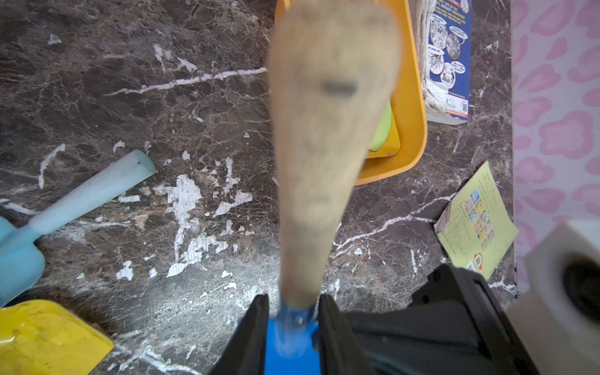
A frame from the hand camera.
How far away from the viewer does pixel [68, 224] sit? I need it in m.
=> 0.199
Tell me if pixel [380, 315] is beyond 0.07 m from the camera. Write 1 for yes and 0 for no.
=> 1
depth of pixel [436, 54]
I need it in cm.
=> 32.6
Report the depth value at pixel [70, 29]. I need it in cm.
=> 19.9
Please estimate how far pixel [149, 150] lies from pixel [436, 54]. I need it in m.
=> 0.419
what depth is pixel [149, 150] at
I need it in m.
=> 0.222
